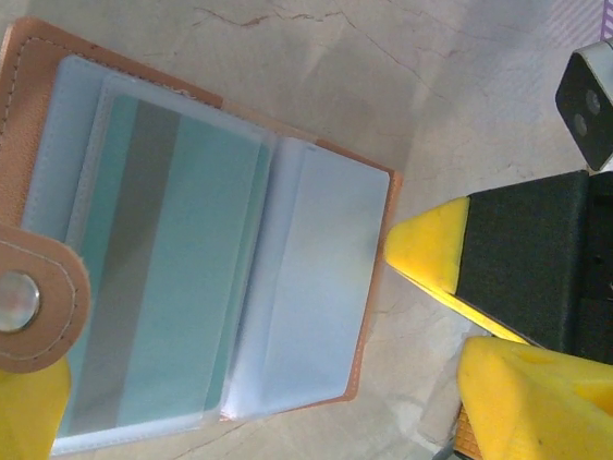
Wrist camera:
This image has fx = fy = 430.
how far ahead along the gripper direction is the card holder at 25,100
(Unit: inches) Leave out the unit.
1.1
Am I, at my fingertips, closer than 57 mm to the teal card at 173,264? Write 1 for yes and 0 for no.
1
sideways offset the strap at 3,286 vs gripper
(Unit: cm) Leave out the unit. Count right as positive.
-4.2
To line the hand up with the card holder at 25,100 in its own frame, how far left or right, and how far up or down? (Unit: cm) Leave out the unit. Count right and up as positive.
(-5.3, 5.0)
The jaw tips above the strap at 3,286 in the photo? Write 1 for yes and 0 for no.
0
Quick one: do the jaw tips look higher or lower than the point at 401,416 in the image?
higher
